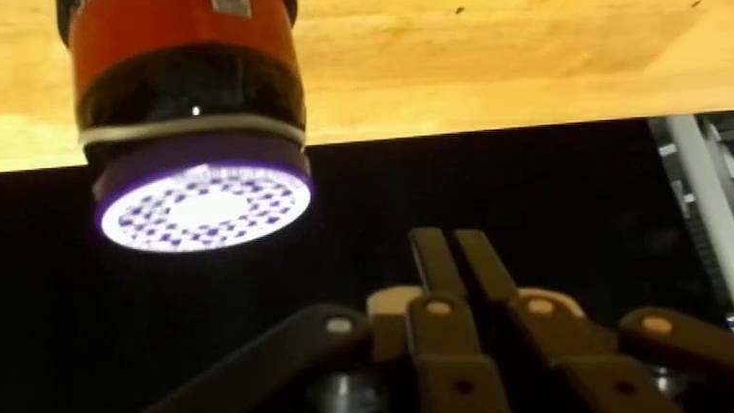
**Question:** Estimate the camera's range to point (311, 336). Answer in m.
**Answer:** 0.117 m.

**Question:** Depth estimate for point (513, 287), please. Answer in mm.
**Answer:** 142 mm.

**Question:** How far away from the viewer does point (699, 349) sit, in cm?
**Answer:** 11.9 cm.

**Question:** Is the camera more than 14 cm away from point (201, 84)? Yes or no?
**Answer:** Yes.

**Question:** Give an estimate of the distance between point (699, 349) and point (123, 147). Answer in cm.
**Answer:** 14.3 cm.

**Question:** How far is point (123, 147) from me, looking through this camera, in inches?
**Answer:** 7.4 in.

